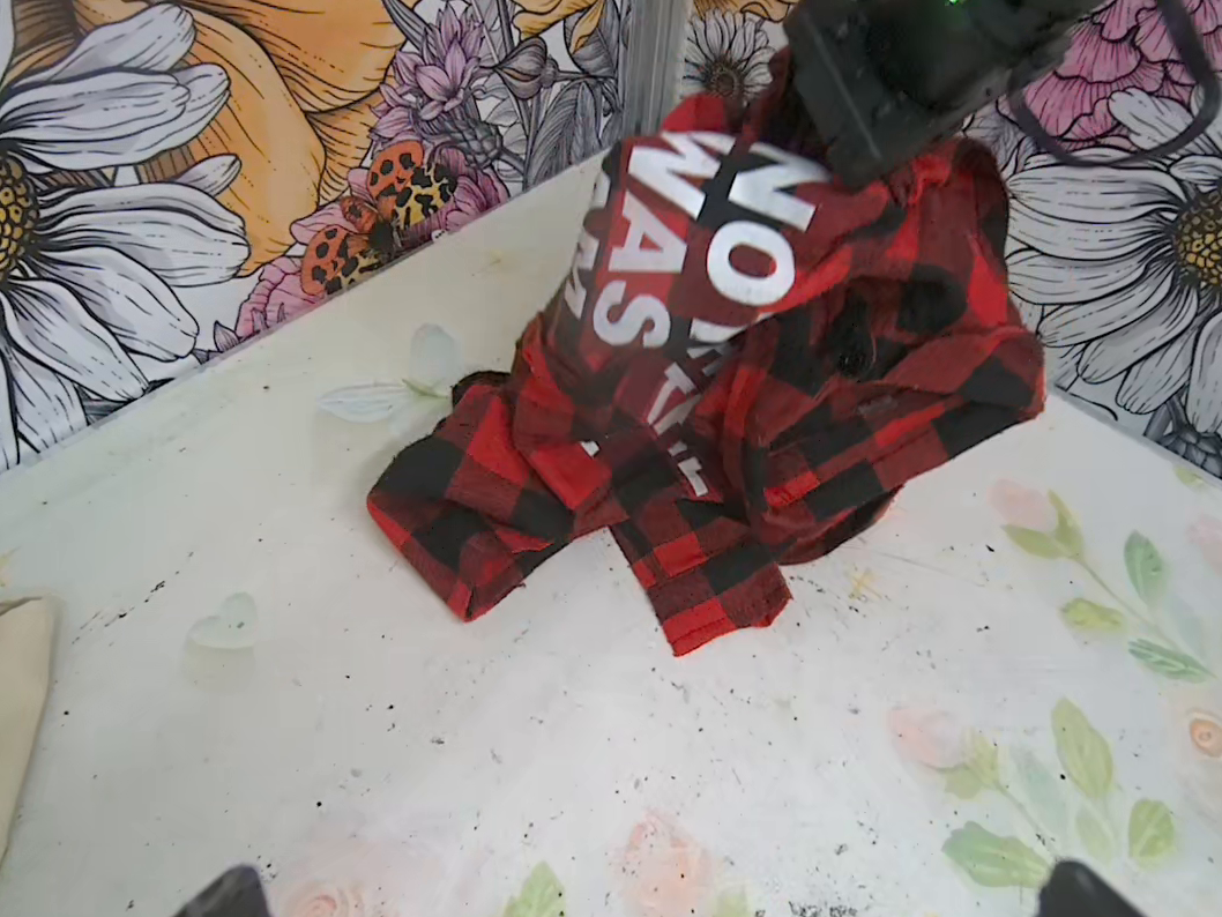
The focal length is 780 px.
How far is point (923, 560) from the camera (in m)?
0.49
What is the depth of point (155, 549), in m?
0.44
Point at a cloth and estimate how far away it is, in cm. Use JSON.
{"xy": [782, 344], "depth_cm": 38.6}
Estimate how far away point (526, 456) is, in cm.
42.2
